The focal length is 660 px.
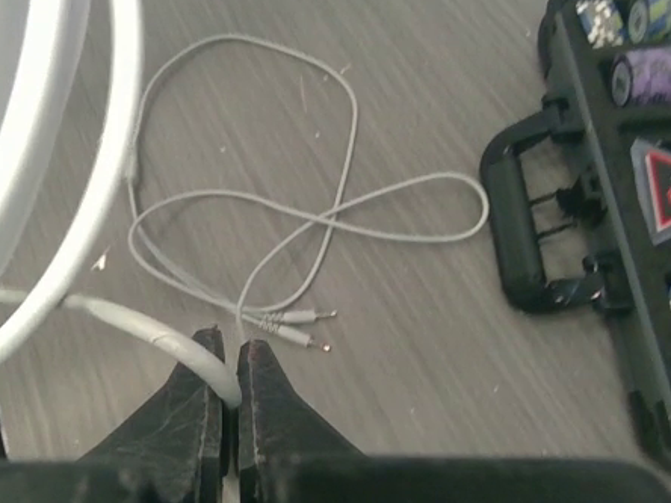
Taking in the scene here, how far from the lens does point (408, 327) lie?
435mm

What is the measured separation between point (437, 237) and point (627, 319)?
0.125 metres

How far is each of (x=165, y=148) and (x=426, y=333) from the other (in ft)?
0.804

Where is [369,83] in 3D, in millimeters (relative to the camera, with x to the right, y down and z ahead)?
(25, -131, 526)

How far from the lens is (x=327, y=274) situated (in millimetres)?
454

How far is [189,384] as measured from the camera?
0.358ft

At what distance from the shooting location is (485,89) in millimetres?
519

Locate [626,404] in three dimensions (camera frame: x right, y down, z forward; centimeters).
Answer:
(17.1, 9.1, 41.0)

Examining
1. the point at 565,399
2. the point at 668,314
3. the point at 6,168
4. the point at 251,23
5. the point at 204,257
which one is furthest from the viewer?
the point at 251,23

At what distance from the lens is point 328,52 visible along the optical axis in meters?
0.543

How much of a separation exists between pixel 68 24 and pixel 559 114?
0.397 m

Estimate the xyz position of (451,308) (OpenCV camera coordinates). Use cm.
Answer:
(7.4, 3.8, 44.0)

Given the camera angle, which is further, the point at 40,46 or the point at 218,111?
the point at 218,111

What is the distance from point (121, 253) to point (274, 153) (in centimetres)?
13.7

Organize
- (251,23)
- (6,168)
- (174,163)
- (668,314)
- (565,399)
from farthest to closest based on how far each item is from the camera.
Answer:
1. (251,23)
2. (174,163)
3. (565,399)
4. (668,314)
5. (6,168)

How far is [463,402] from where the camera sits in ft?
1.352

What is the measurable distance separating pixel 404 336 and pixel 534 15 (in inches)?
11.49

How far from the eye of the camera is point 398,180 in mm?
485

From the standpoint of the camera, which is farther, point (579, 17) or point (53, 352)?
point (579, 17)

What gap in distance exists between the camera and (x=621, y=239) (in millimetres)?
403

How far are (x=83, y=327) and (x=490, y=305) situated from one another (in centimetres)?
27.6

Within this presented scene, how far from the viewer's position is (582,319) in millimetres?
434

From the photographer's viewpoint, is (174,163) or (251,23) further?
(251,23)
